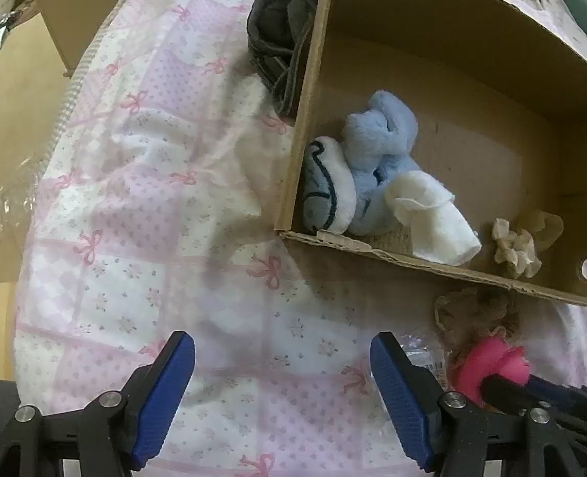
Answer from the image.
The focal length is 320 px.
(1) Say the depth of the point at (361, 403).
Solution: 7 inches
(2) Checking: how far is the point at (506, 276) from my camera right now?
Solution: 9 inches
(3) Which is nearer to us in this shot, the point at (343, 24) or the point at (464, 389)?
Solution: the point at (464, 389)
(4) Estimate the camera's range to the point at (377, 353).
Solution: 4 inches
(5) what is distance of the point at (71, 223) to the camera
Solution: 7 inches
